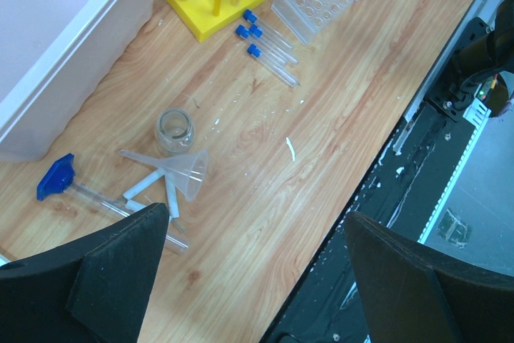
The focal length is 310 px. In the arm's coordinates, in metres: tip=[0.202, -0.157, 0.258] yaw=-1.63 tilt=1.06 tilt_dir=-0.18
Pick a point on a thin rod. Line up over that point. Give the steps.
Thin rod: at (101, 202)
Spot straight below the gripper: (214, 222)
Gap right in the image ~ -0.133 m
Gap up in the image ~ 0.018 m
Image right, in the arm's axes = (cos(yaw), sin(yaw)) = (cos(-1.63), sin(-1.63)) = (-0.059, -0.998)
Image up, in the arm's axes = (-sin(yaw), cos(yaw)) = (0.998, -0.059)
Move = gap right * image right + gap up * image up = -0.133 * (-0.059, -0.998) + 0.018 * (0.998, -0.059) = (0.026, 0.132) m
New position = tip + move = (0.202, -0.157) + (0.026, 0.132) = (0.228, -0.025) m
Distance to move = sqrt(0.026**2 + 0.132**2) = 0.135 m
Lined up before the move (within 0.02 m)? 0.135 >= 0.02, so no
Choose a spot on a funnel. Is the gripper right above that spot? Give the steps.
Funnel: at (186, 172)
Spot straight below the gripper: (214, 222)
Gap right in the image ~ -0.037 m
Gap up in the image ~ 0.057 m
Image right, in the arm's axes = (cos(yaw), sin(yaw)) = (cos(-1.63), sin(-1.63)) = (-0.059, -0.998)
Image up, in the arm's axes = (-sin(yaw), cos(yaw)) = (0.998, -0.059)
Move = gap right * image right + gap up * image up = -0.037 * (-0.059, -0.998) + 0.057 * (0.998, -0.059) = (0.059, 0.034) m
New position = tip + move = (0.202, -0.157) + (0.059, 0.034) = (0.261, -0.123) m
Distance to move = sqrt(0.059**2 + 0.034**2) = 0.068 m
Lined up (within 0.02 m)? 0.068 >= 0.02, so no
